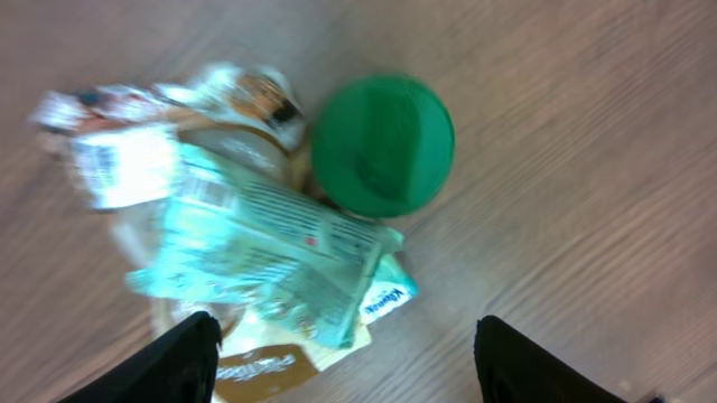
Write the position of the teal packet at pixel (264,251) relative to the camera as x, y, z, in inches, using the axes x right, y down, z forward.
(-1.8, 1.0, 7.4)
